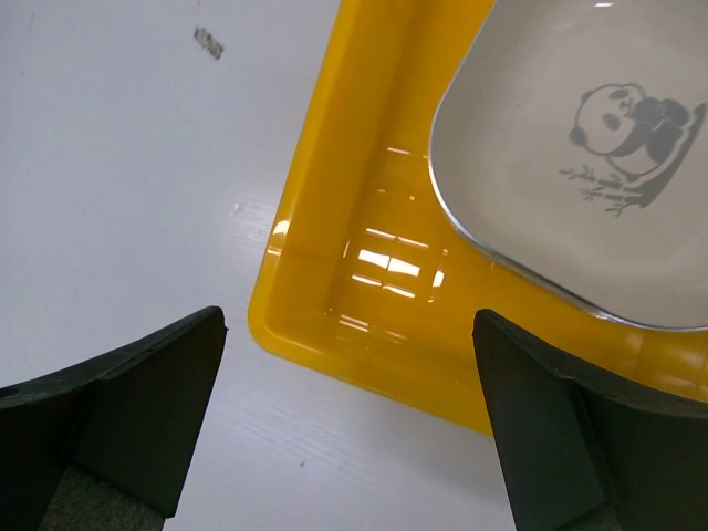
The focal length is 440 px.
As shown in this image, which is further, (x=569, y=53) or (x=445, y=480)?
(x=445, y=480)

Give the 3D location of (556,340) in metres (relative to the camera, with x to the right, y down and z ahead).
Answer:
(0.101, 0.041, 0.226)

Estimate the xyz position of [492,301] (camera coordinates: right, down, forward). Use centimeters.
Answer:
(7.0, 2.1, 23.6)

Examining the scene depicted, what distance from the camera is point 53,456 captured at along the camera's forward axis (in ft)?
0.225

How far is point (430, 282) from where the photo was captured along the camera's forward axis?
0.807 feet

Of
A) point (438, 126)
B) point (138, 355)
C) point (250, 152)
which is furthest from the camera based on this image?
point (250, 152)

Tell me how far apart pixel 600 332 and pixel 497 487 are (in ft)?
0.322

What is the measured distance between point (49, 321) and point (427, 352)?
28.5 cm

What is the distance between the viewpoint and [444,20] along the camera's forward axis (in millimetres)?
255

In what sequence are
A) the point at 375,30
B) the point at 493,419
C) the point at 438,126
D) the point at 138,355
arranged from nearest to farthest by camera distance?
the point at 138,355 → the point at 493,419 → the point at 438,126 → the point at 375,30

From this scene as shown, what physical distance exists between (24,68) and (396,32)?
31.3 centimetres

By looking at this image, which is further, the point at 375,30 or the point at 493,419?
the point at 375,30

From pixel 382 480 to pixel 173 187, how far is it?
0.234 meters

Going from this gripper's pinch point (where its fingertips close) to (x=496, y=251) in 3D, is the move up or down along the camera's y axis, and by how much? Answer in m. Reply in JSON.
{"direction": "up", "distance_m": 0.024}

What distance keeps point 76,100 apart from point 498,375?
36.9cm

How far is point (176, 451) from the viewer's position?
0.368ft

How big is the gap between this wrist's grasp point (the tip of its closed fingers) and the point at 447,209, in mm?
70

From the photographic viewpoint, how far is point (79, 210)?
1.060 ft

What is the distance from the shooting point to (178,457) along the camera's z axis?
0.114m

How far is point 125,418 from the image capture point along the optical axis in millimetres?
89

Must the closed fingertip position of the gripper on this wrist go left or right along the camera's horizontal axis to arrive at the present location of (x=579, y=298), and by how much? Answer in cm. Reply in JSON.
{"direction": "right", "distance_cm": 9.5}

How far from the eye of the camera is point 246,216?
0.283 m

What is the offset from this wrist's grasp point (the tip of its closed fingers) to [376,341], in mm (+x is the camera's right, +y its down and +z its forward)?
(13, 26, 98)

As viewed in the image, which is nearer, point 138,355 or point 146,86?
point 138,355

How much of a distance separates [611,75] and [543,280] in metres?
0.103

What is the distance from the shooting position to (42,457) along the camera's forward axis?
6.6 centimetres

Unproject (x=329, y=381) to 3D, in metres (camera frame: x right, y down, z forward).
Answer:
(-0.021, 0.071, 0.260)
